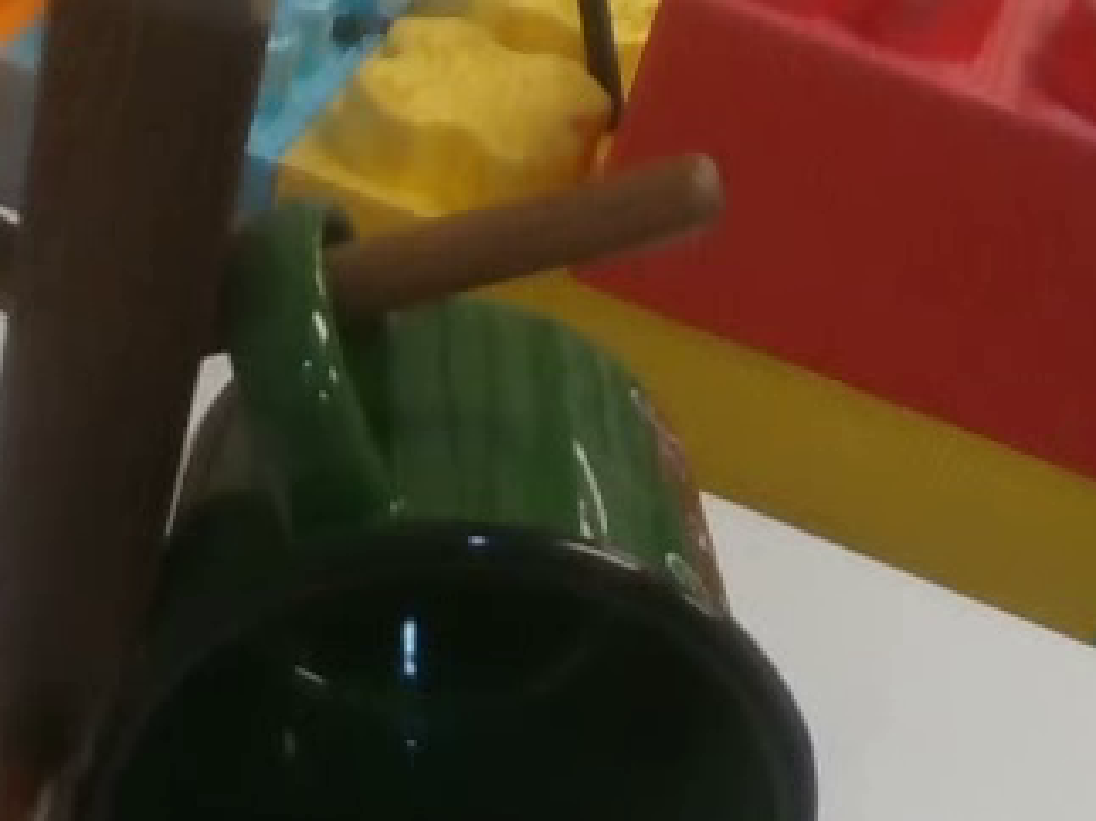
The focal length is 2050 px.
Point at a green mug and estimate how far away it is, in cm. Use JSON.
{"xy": [452, 765], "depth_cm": 30.7}
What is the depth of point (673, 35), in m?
0.875
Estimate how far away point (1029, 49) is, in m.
0.900
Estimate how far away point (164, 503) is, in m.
0.255
